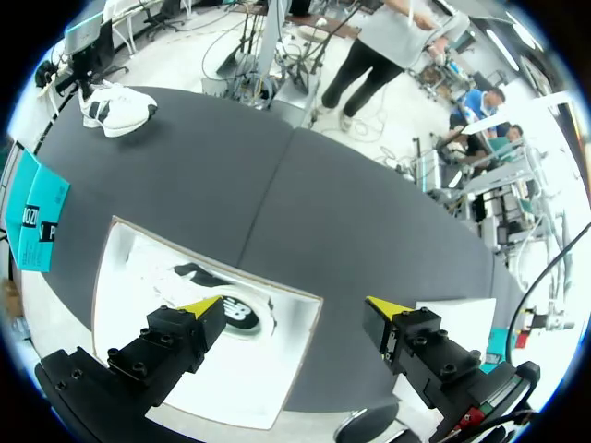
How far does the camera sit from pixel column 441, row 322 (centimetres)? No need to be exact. ~35 cm.
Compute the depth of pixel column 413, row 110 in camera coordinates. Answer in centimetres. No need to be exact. ~189 cm.
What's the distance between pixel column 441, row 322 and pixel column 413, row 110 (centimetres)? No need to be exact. ~263 cm.
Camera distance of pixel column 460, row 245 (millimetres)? ~548 mm.
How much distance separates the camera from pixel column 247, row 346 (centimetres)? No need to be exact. ~32 cm.
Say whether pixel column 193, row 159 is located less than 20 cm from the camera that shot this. No.
